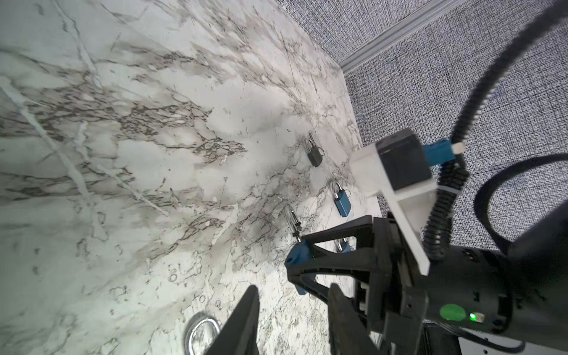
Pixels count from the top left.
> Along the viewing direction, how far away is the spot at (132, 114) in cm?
approx. 15.8 cm
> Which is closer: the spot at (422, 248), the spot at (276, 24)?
the spot at (422, 248)
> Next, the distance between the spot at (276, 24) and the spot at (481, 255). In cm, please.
approx. 45.7 cm
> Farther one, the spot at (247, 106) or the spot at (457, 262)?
the spot at (247, 106)
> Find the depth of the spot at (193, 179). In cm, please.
approx. 18.5 cm
